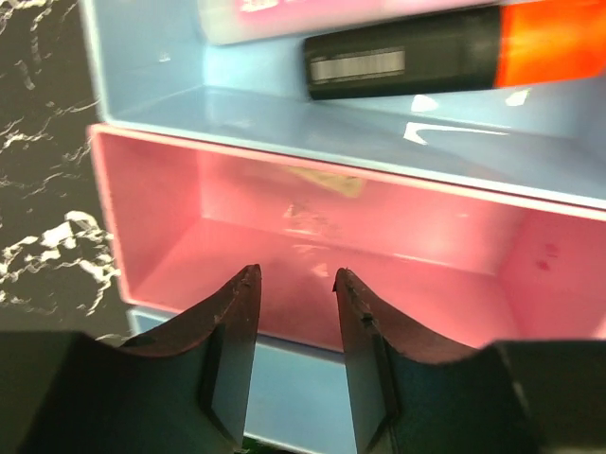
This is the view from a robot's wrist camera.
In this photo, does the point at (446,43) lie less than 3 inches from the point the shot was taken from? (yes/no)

no

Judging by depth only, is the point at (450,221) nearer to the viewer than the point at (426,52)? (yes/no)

no

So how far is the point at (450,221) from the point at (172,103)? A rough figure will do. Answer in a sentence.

The estimated distance from the point at (172,103) to the point at (450,221) is 5 inches.

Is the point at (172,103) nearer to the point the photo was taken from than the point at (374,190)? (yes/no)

yes

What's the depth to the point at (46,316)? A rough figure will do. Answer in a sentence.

The point at (46,316) has a depth from the camera of 11 inches.

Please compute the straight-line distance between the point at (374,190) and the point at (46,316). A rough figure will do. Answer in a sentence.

The Euclidean distance from the point at (374,190) to the point at (46,316) measures 11 inches.

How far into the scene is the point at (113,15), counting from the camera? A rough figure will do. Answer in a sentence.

Looking through the camera, the point at (113,15) is about 4 inches away.

